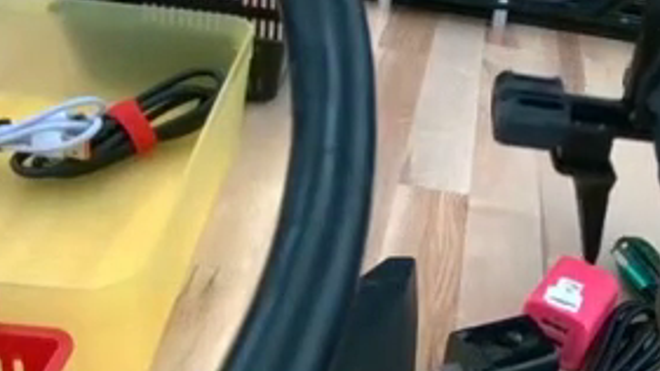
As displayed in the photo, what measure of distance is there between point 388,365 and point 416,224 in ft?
1.157

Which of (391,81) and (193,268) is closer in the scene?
(193,268)

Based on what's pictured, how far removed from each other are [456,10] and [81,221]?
1.344 ft

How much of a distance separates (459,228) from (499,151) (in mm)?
98

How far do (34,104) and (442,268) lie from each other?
0.930ft

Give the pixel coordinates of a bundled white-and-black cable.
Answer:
[50,132]

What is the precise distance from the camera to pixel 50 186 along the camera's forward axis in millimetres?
445

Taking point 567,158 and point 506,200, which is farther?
point 506,200

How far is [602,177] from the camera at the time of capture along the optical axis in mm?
349

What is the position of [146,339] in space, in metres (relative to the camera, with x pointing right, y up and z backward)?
(-0.071, -0.062, -0.329)

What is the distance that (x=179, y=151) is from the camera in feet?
1.569

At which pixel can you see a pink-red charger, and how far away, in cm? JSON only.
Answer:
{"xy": [571, 306], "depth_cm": 33.2}

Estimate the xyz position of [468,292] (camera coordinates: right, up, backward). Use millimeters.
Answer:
(72, -55, -386)

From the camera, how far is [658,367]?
33.6 centimetres

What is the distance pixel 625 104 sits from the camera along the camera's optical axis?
341 millimetres

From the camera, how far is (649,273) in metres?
0.377

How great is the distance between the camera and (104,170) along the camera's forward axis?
45.9 centimetres

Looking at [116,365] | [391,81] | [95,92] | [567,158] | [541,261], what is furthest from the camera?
[391,81]

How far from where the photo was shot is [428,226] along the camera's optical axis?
0.431 metres
